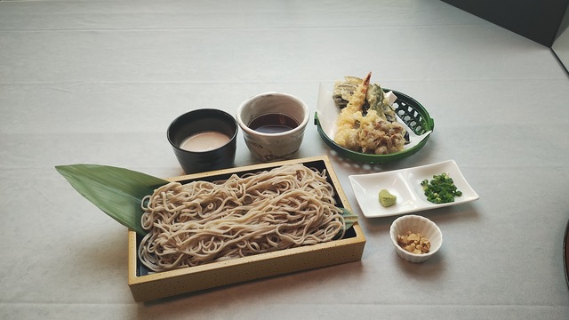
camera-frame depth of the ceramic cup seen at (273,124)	709 mm
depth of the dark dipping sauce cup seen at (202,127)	699 mm
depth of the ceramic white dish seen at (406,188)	663 mm
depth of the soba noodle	595 mm
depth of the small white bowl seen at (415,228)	622 mm
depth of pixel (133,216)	592 mm
